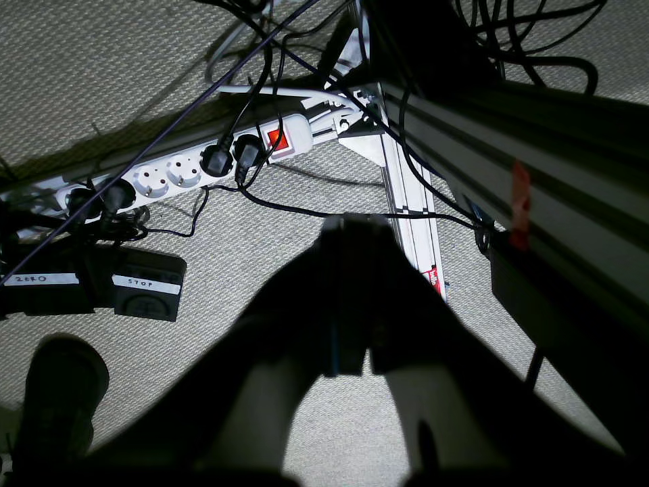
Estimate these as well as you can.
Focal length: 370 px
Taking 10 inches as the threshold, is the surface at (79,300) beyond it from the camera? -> Yes.
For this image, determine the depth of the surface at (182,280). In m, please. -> Approximately 0.590 meters.
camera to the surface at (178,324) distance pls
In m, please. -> Approximately 0.634 meters.
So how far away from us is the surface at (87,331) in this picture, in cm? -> Approximately 62.8 centimeters.
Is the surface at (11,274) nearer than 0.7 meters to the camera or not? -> Yes.
